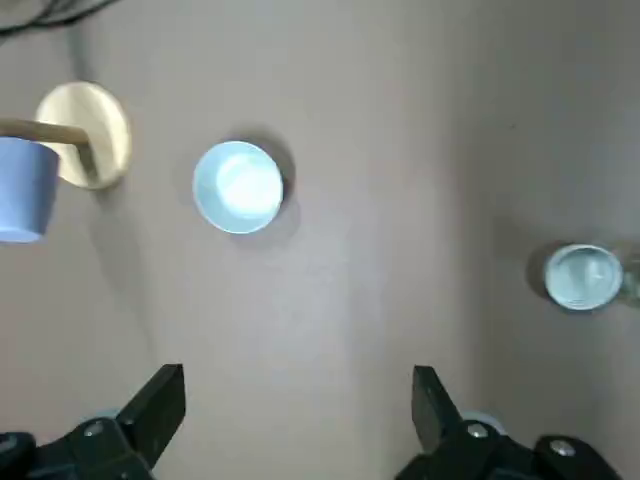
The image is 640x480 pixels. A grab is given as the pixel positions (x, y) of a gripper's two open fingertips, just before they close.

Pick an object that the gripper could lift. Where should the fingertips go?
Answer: [[247, 211], [251, 238]]

